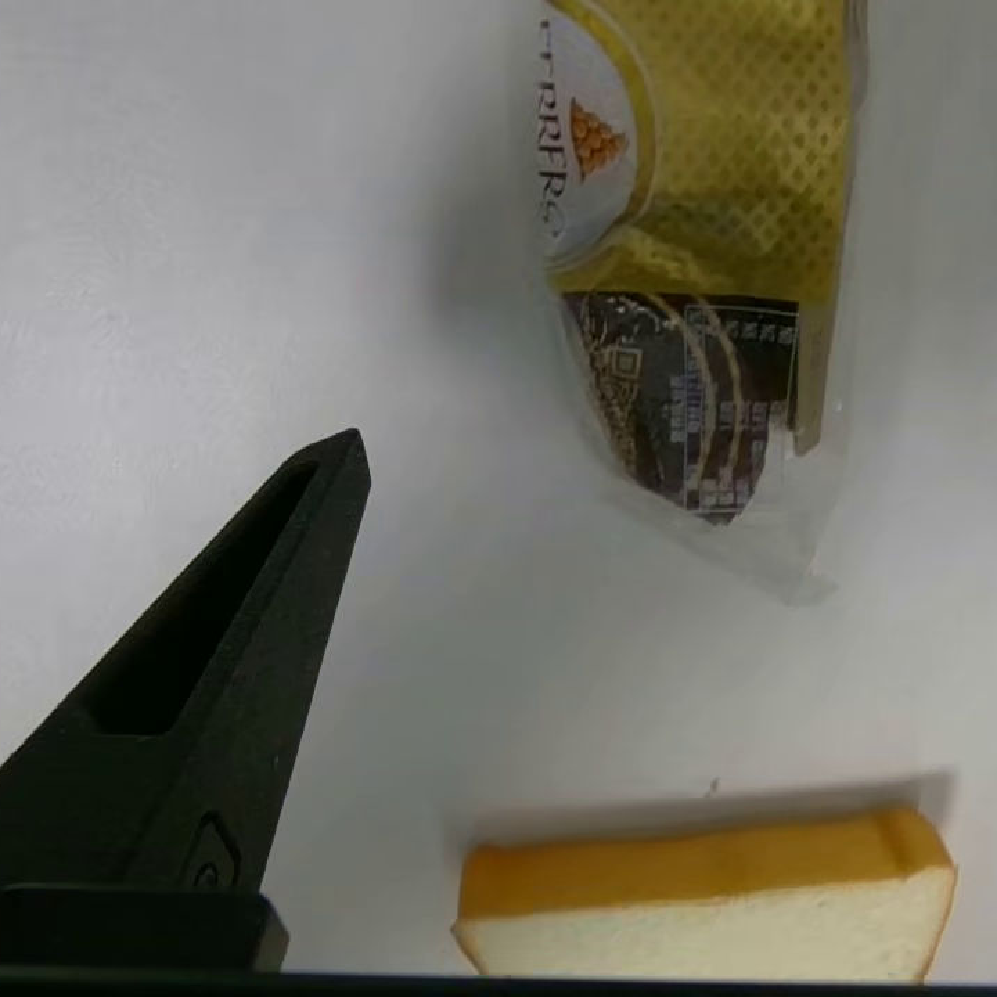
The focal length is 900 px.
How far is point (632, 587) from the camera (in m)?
0.181
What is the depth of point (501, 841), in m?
0.207
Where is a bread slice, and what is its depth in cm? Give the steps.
Pixel: (791, 902)
Edge pixels: (461, 894), (951, 894)
Span in pixels = 951 - 461 = 490 px
Real span ~ 11.0 cm
Depth = focal length * real span / span in pixels = 900 * 11.0 / 490 = 20.2 cm
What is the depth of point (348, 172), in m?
0.140
